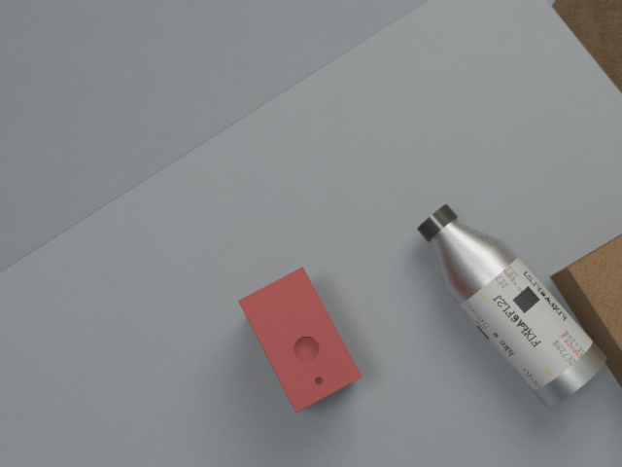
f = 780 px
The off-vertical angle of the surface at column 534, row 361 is 48 deg.
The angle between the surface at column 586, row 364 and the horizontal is 14 deg.
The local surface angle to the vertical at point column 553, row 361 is 70 deg.
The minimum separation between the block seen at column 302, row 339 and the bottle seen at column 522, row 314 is 9 centimeters.
